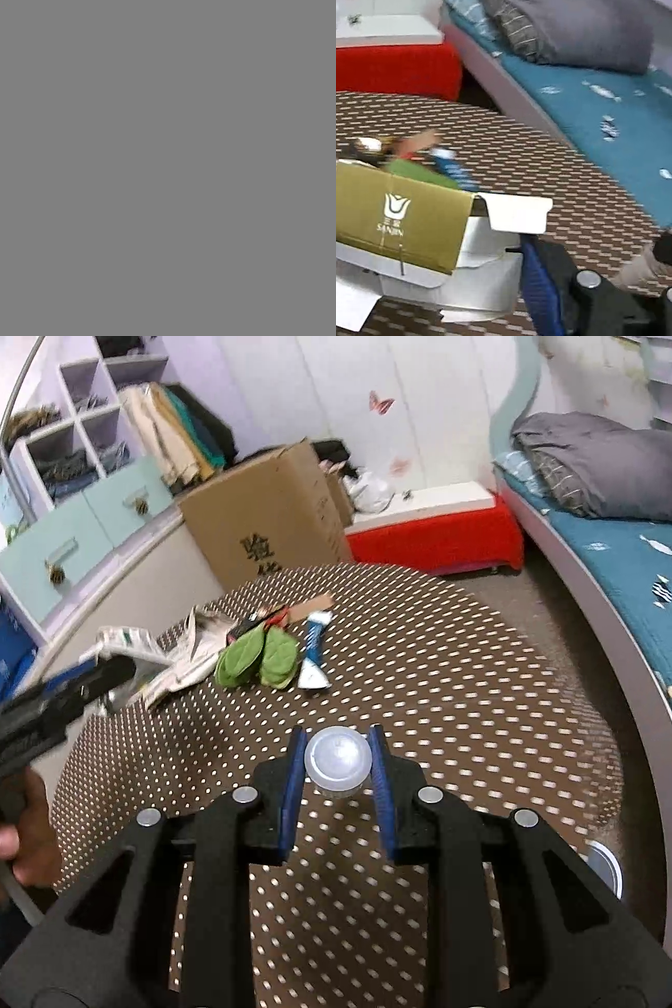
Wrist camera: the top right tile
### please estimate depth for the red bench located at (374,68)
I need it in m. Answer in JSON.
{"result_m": 1.27}

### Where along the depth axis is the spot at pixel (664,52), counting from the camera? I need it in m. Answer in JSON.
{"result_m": 1.80}

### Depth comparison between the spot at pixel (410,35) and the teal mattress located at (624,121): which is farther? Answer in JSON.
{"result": "spot at pixel (410,35)"}

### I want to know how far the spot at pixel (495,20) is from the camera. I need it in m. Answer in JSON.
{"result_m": 1.32}

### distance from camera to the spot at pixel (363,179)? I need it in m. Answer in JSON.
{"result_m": 0.10}

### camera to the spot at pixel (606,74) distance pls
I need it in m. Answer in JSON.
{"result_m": 1.47}

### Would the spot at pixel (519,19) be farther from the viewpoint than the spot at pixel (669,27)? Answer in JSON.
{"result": false}

